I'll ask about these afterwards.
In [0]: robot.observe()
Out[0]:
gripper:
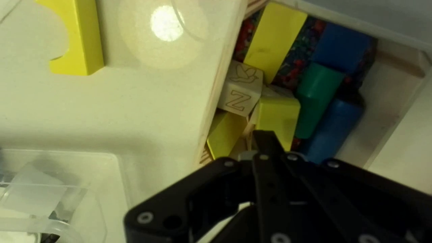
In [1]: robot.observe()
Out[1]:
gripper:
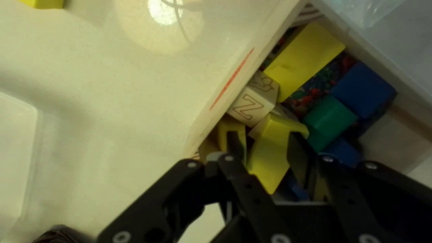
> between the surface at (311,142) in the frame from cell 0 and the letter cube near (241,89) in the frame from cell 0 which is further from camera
surface at (311,142) in the frame from cell 0
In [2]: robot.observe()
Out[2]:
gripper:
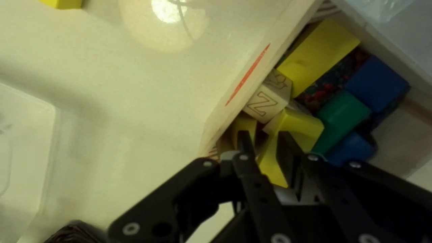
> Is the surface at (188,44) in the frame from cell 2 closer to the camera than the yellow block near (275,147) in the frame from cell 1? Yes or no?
no
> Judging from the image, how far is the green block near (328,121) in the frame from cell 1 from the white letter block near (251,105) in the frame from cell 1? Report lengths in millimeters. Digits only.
59
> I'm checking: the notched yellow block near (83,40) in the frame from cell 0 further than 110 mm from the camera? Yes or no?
yes
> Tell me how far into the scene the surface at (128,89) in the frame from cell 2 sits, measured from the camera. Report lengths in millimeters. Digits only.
222
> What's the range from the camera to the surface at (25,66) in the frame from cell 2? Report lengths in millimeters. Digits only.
218
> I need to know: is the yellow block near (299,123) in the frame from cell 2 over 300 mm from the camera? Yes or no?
no
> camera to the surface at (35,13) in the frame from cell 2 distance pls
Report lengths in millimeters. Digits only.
199
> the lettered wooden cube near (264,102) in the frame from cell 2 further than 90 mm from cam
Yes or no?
yes
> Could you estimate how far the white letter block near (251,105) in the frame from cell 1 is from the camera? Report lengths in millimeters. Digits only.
167
